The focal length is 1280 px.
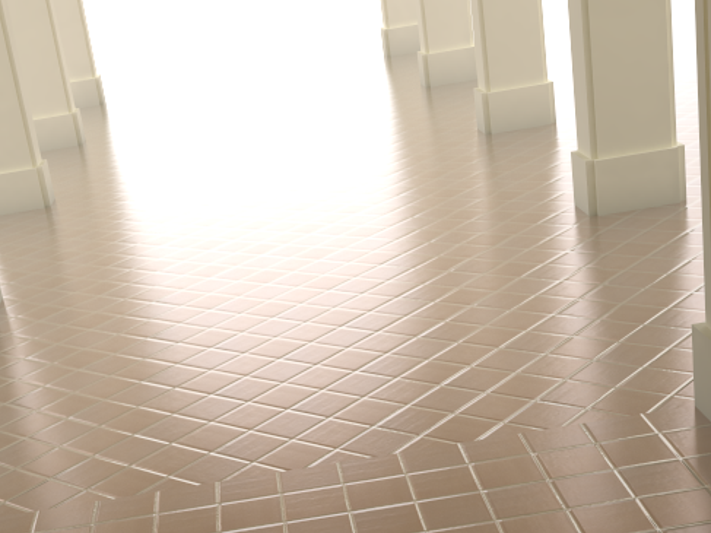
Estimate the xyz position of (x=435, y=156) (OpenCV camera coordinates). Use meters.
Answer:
(0.78, -1.07, 12.92)

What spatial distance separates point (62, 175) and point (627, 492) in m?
10.7

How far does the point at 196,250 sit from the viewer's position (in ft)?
35.0

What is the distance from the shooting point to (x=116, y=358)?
323 inches

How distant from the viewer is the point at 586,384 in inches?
266

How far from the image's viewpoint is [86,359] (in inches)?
325

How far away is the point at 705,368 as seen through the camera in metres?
6.11

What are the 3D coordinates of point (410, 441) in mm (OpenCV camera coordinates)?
(275, 873, 6348)

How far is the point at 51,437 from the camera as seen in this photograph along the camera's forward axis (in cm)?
702

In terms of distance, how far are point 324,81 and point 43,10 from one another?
4.58 m

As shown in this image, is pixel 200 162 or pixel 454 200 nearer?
pixel 454 200

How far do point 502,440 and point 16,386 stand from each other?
3334 millimetres

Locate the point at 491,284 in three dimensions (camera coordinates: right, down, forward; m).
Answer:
(0.90, 0.13, 8.67)

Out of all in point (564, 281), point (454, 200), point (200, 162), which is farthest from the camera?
point (200, 162)

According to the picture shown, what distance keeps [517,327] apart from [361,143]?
6.69 meters

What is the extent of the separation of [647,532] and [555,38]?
15.6 meters

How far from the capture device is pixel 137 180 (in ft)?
46.0

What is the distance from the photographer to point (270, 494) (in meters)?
5.96

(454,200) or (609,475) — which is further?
(454,200)

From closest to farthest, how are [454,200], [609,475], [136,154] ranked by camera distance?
[609,475] < [454,200] < [136,154]

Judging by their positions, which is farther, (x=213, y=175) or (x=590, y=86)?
(x=213, y=175)

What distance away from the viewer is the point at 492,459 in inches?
238

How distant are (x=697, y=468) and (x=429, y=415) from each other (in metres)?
1.47
